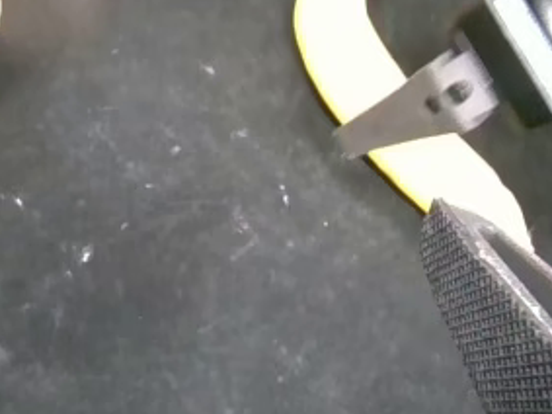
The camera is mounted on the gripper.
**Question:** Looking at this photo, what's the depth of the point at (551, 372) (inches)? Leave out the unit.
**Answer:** 3.6

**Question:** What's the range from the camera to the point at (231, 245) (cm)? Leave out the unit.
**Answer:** 28.4

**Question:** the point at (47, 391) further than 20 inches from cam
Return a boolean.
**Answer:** false

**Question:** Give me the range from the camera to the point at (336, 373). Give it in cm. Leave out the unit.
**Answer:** 27.8

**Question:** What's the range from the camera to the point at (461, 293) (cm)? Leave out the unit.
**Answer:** 11.5

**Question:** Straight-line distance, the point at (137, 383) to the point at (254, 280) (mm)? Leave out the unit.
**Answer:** 71

